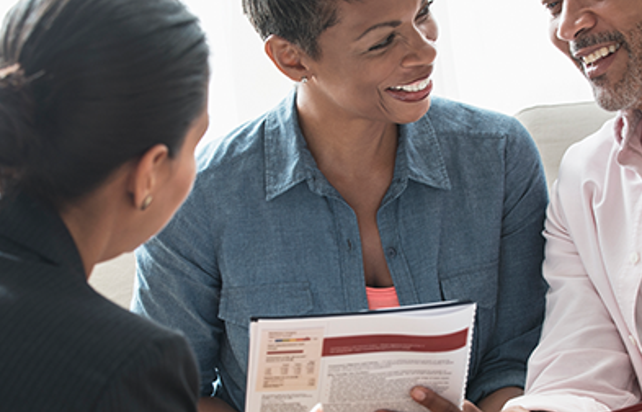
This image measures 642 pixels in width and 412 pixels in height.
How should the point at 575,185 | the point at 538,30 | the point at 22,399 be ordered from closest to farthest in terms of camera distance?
the point at 22,399 < the point at 575,185 < the point at 538,30

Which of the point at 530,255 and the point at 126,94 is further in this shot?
the point at 530,255

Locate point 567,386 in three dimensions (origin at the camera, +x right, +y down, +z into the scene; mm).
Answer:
(372, 272, 1491)

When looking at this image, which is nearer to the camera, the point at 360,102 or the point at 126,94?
the point at 126,94

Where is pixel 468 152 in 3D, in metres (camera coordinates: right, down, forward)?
(0.25, -0.09, 1.73)

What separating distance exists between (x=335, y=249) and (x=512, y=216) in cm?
31

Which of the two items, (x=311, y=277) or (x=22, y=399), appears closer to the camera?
(x=22, y=399)

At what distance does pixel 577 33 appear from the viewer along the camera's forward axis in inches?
62.0

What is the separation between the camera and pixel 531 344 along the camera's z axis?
170 cm

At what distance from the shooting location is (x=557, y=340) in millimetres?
1565

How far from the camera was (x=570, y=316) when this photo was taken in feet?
5.18

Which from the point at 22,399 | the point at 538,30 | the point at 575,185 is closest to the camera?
the point at 22,399

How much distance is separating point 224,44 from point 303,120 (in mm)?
971

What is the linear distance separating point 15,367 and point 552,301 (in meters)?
1.09

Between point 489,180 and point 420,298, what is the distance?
23 cm

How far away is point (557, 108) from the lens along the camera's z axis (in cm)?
200

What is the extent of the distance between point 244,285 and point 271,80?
107 centimetres

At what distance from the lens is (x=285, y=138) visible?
5.69 feet

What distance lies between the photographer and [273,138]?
1.74 m

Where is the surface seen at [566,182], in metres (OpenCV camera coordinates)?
(0.41, -0.04, 1.67)

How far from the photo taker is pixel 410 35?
5.40ft

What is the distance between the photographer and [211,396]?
175cm

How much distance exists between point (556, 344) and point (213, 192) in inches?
24.1
